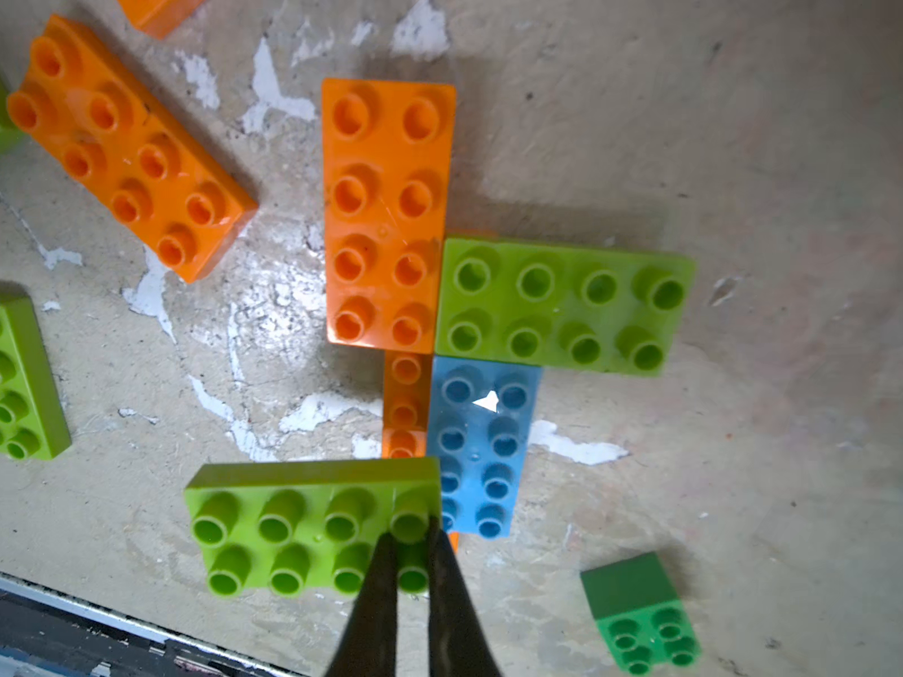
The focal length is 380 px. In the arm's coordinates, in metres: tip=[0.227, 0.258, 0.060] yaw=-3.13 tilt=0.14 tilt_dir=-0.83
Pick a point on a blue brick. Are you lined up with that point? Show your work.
Blue brick: pixel (482, 452)
Going straight down, the gripper lands at: (421, 453)
Error right in the image ≈ 0.019 m
Error up in the image ≈ 0.006 m
Image right, in the arm's axes = (cos(yaw), sin(yaw)) = (cos(-3.13), sin(-3.13)) = (-1.000, -0.012)
Image up, in the arm's axes = (-sin(yaw), cos(yaw)) = (0.012, -1.000)
Move = error right * image right + error up * image up = 0.019 * (-1.000, -0.012) + 0.006 * (0.012, -1.000) = (-0.019, -0.006) m
Target = tip + move = (0.227, 0.258) + (-0.019, -0.006) = (0.208, 0.252) m
Distance to move = sqrt((-0.019)^2 + (-0.006)^2) = 0.01992 m
Lined up (within 0.02 m)? 0.01992 < 0.02, so yes
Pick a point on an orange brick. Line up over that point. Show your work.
Orange brick: pixel (389, 216)
Going straight down, the gripper lands at: (421, 453)
Error right in the image ≈ -0.009 m
Error up in the image ≈ 0.073 m
Image right, in the arm's axes = (cos(yaw), sin(yaw)) = (cos(-3.13), sin(-3.13)) = (-1.000, -0.012)
Image up, in the arm's axes = (-sin(yaw), cos(yaw)) = (0.012, -1.000)
Move = error right * image right + error up * image up = -0.009 * (-1.000, -0.012) + 0.073 * (0.012, -1.000) = (0.010, -0.073) m
Target = tip + move = (0.227, 0.258) + (0.010, -0.073) = (0.237, 0.185) m
Distance to move = sqrt(0.010^2 + (-0.073)^2) = 0.074 m
Lined up before moving (within 0.02 m)? 0.074 >= 0.02, so no
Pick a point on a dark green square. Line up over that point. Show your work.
Dark green square: pixel (637, 610)
Going straight down, the gripper lands at: (421, 453)
Error right in the image ≈ 0.081 m
Error up in the image ≈ -0.058 m
Image right, in the arm's axes = (cos(yaw), sin(yaw)) = (cos(-3.13), sin(-3.13)) = (-1.000, -0.012)
Image up, in the arm's axes = (-sin(yaw), cos(yaw)) = (0.012, -1.000)
Move = error right * image right + error up * image up = 0.081 * (-1.000, -0.012) + (-0.058) * (0.012, -1.000) = (-0.082, 0.057) m
Target = tip + move = (0.227, 0.258) + (-0.082, 0.057) = (0.145, 0.315) m
Distance to move = sqrt((-0.082)^2 + 0.057^2) = 0.100 m
Lined up before moving (within 0.02 m)? 0.100 >= 0.02, so no
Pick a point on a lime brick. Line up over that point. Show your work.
Lime brick: pixel (564, 305)
Going straight down, the gripper lands at: (421, 453)
Error right in the image ≈ 0.038 m
Error up in the image ≈ 0.053 m
Image right, in the arm's axes = (cos(yaw), sin(yaw)) = (cos(-3.13), sin(-3.13)) = (-1.000, -0.012)
Image up, in the arm's axes = (-sin(yaw), cos(yaw)) = (0.012, -1.000)
Move = error right * image right + error up * image up = 0.038 * (-1.000, -0.012) + 0.053 * (0.012, -1.000) = (-0.037, -0.053) m
Target = tip + move = (0.227, 0.258) + (-0.037, -0.053) = (0.190, 0.205) m
Distance to move = sqrt((-0.037)^2 + (-0.053)^2) = 0.065 m
Lined up before moving (within 0.02 m)? 0.065 >= 0.02, so no
